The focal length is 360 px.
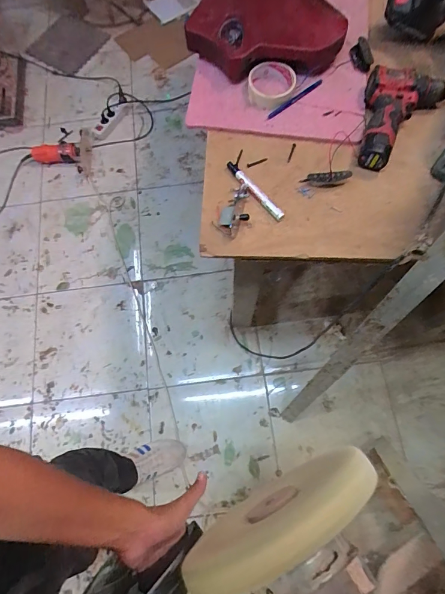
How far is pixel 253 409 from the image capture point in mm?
1193

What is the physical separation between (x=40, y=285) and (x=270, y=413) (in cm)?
95.0

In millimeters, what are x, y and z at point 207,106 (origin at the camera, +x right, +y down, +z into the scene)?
(-28, -362, 688)

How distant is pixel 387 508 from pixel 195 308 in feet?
2.786

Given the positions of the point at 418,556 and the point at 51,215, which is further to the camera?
the point at 51,215

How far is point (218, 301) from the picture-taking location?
4.320 ft

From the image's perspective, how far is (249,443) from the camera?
1.166 metres

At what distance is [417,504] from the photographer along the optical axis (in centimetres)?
62.0

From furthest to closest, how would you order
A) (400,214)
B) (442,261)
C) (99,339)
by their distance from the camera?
(99,339) → (400,214) → (442,261)

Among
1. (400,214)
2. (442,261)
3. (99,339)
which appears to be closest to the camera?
(442,261)

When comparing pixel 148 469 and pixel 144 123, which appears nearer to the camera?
pixel 148 469

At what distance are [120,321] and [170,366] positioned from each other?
0.812 ft

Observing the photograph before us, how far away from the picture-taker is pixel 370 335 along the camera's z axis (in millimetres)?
679

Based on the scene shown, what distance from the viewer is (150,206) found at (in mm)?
1435

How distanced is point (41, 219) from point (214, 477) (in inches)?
45.00

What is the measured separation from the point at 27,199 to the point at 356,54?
1.285 m

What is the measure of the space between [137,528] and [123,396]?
2.688ft

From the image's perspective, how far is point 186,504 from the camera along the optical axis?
19.05 inches

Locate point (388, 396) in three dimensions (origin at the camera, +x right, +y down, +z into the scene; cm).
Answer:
(54.0, 32.3, 118.0)

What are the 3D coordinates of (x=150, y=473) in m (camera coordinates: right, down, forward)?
(-0.218, 0.537, 1.101)

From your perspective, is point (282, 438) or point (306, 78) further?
point (282, 438)

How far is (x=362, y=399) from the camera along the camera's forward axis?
1.173 m

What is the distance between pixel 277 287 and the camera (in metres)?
1.286
